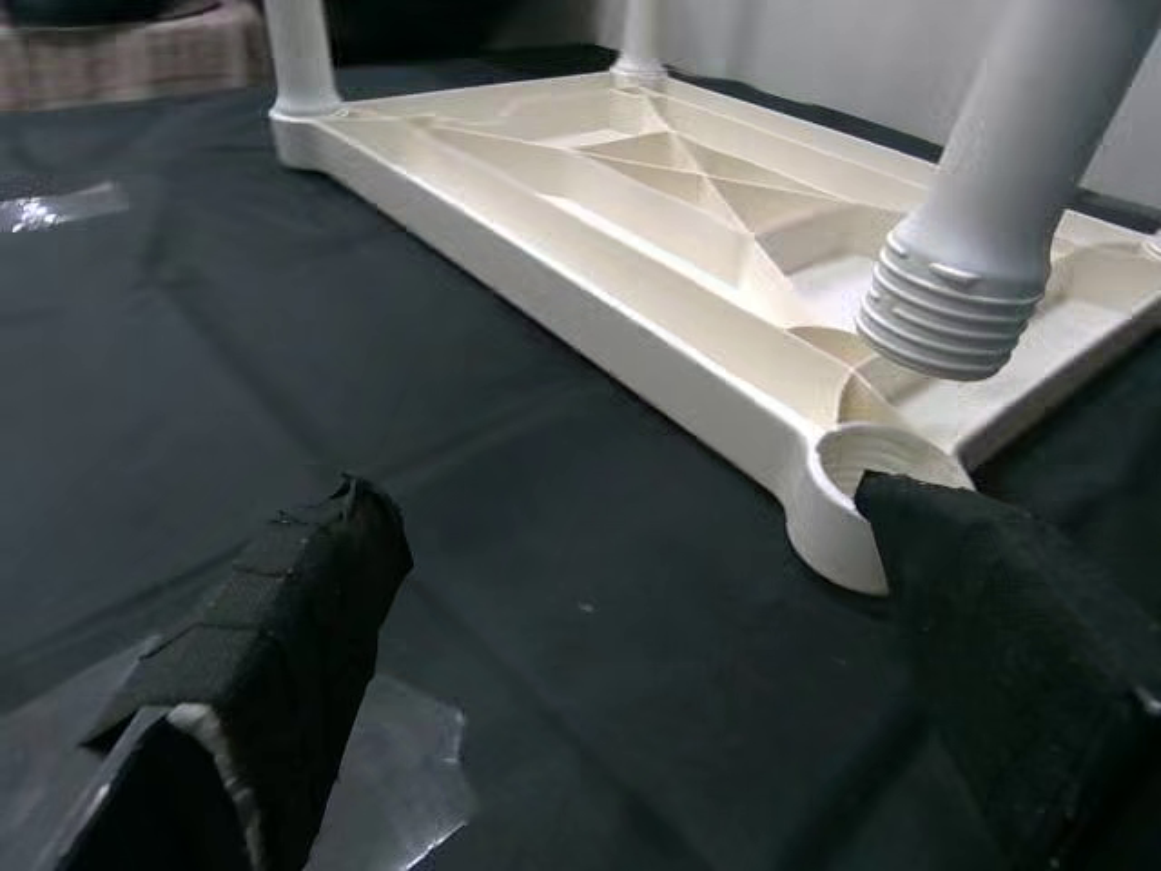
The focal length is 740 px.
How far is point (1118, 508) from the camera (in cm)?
28.0
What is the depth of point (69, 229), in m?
0.407
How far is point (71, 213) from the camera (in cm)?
42.4
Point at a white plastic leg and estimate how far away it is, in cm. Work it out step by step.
Location: (973, 285)
Opposite edges: (948, 147), (1068, 198)
Size in pixels = √((1068 - 948)² + (198 - 147)²) = 130 px
True size ≈ 3.4 cm
Depth = focal length · true size / size in pixels = 740 · 3.4 / 130 = 19.4 cm
